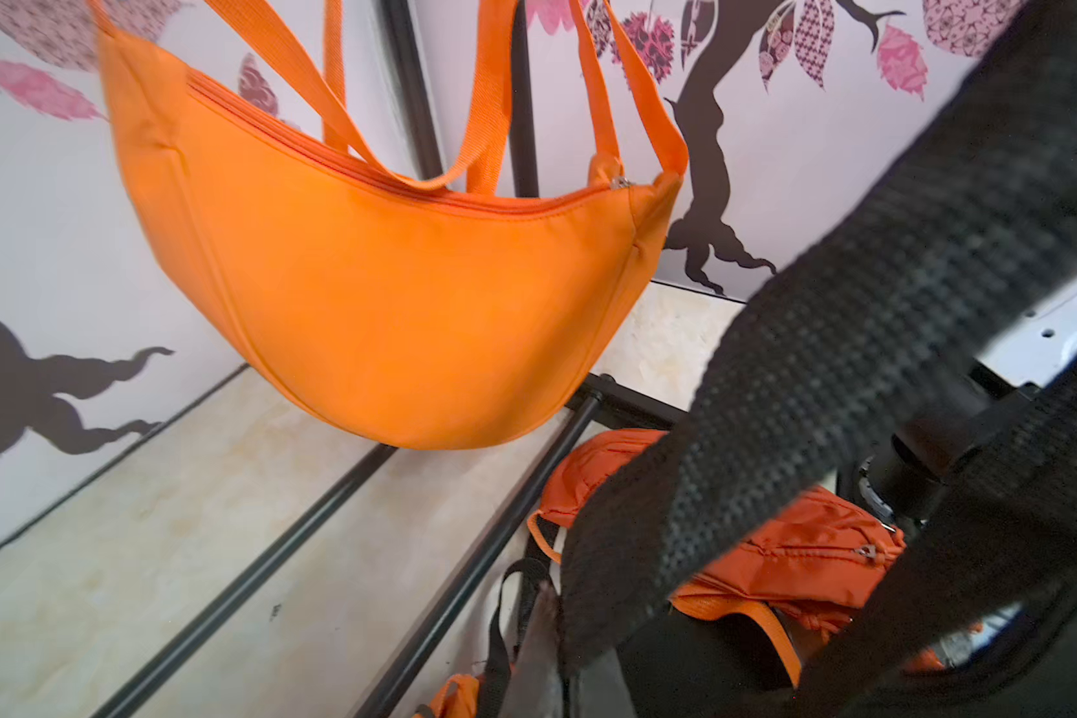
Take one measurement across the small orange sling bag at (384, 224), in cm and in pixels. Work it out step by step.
Real size ≈ 28.4 cm
Opposite edges: (141, 224), (667, 224)
Size in the image = 667 - 141 = 526 px
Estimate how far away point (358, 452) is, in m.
0.481
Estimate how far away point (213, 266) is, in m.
0.223
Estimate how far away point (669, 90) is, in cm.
58.3
